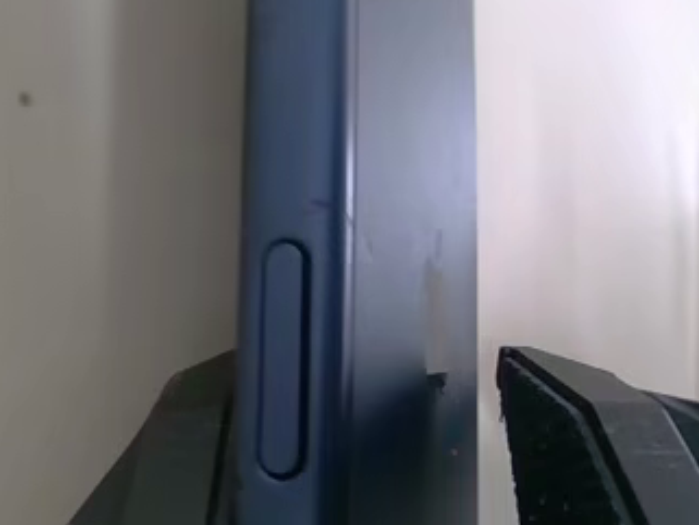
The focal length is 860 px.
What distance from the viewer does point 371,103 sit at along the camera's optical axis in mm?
78

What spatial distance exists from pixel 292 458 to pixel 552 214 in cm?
13.4

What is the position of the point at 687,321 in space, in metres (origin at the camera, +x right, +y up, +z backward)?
(0.094, -0.017, -0.244)

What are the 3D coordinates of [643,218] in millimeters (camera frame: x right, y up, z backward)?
(77, 11, -230)

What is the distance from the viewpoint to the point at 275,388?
0.213ft

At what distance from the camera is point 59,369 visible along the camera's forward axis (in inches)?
3.58

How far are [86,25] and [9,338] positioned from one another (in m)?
0.038

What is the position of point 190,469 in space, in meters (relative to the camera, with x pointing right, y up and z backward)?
(-0.013, -0.017, -0.070)

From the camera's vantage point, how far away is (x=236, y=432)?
0.214 feet

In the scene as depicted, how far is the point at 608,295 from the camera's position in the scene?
205mm

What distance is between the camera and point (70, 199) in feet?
0.311

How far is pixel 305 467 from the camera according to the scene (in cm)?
6.4

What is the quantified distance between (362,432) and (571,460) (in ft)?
0.068

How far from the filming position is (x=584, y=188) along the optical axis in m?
0.203

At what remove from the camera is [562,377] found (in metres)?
0.085

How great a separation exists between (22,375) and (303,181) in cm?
4.0
